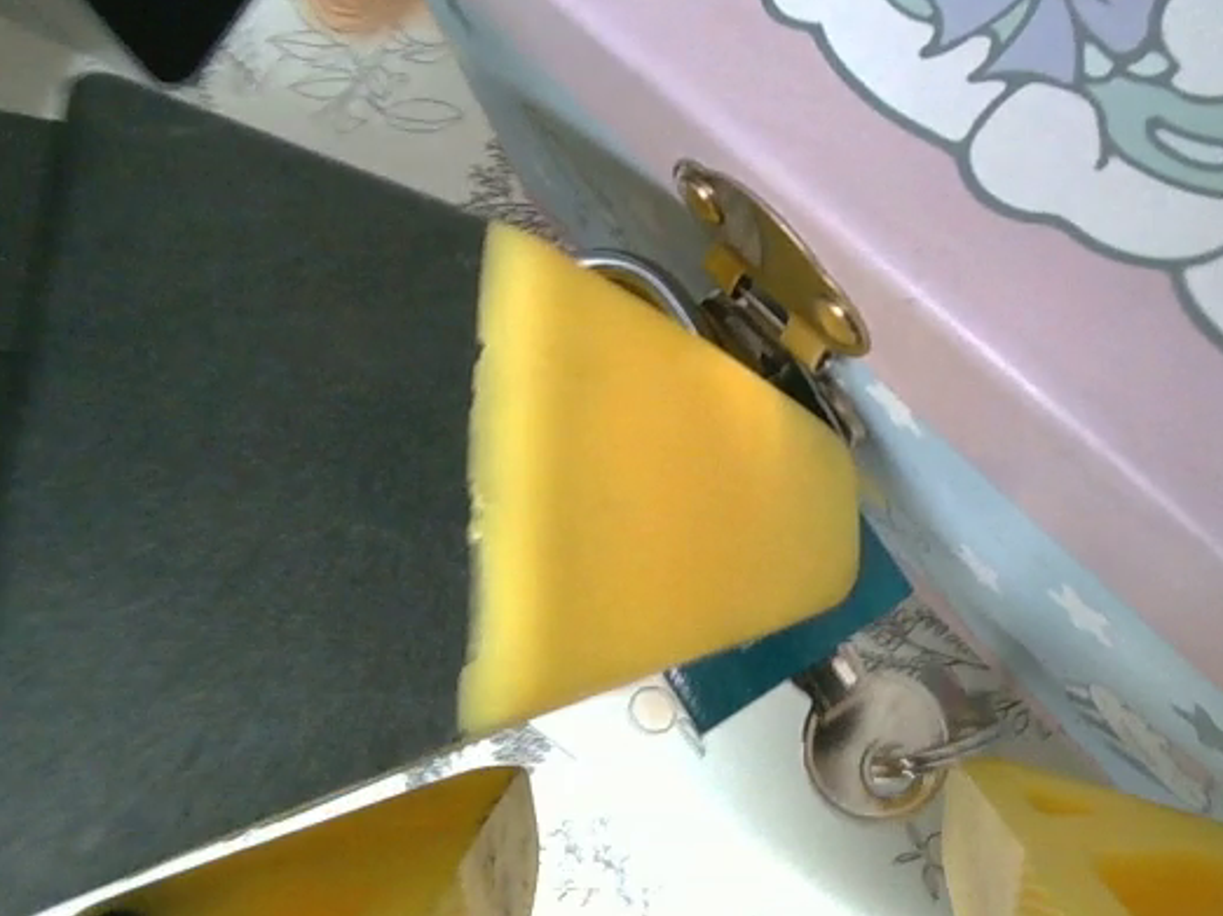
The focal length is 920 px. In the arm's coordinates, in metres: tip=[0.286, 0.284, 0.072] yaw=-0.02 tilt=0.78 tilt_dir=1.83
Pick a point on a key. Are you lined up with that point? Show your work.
Key: pixel (865, 746)
Going straight down, the gripper lands at: (833, 779)
Offset right in the picture ~ 0.006 m
Offset up in the picture ~ 0.005 m
Picture right, in the arm's axes = (cos(yaw), sin(yaw)) = (cos(-0.02), sin(-0.02)) = (1.000, -0.020)
Picture up, in the arm's axes = (-sin(yaw), cos(yaw)) = (0.020, 1.000)
Move = offset right * picture right + offset up * picture up = 0.006 * (1.000, -0.020) + 0.005 * (0.020, 1.000) = (0.006, 0.005) m
Target = tip + move = (0.286, 0.284) + (0.006, 0.005) = (0.292, 0.289) m
Length of the move = sqrt(0.006**2 + 0.005**2) = 0.008 m
Lined up (within 0.02 m)? 0.008 < 0.02, so yes
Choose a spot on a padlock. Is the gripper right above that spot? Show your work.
Padlock: pixel (753, 680)
Going straight down, the gripper lands at: (833, 779)
Offset right in the picture ~ 0.005 m (measured in the arm's xy plane; from this camera angle, the point appears left of the landing spot)
Offset up in the picture ~ 0.012 m
Picture right, in the arm's axes = (cos(yaw), sin(yaw)) = (cos(-0.02), sin(-0.02)) = (1.000, -0.020)
Picture up, in the arm's axes = (-sin(yaw), cos(yaw)) = (0.020, 1.000)
Move = offset right * picture right + offset up * picture up = 0.005 * (1.000, -0.020) + 0.012 * (0.020, 1.000) = (0.005, 0.012) m
Target = tip + move = (0.286, 0.284) + (0.005, 0.012) = (0.291, 0.296) m
Length of the move = sqrt(0.005**2 + 0.012**2) = 0.013 m
Lined up (within 0.02 m)? 0.013 < 0.02, so yes
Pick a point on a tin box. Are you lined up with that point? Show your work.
Tin box: pixel (1193, 364)
Going straight down, the gripper lands at: (833, 779)
Offset right in the picture ~ 0.041 m
Offset up in the picture ~ 0.029 m
Picture right, in the arm's axes = (cos(yaw), sin(yaw)) = (cos(-0.02), sin(-0.02)) = (1.000, -0.020)
Picture up, in the arm's axes = (-sin(yaw), cos(yaw)) = (0.020, 1.000)
Move = offset right * picture right + offset up * picture up = 0.041 * (1.000, -0.020) + 0.029 * (0.020, 1.000) = (0.042, 0.028) m
Target = tip + move = (0.286, 0.284) + (0.042, 0.028) = (0.328, 0.312) m
Length of the move = sqrt(0.042**2 + 0.028**2) = 0.050 m
Lined up (within 0.02 m)? 0.050 >= 0.02, so no
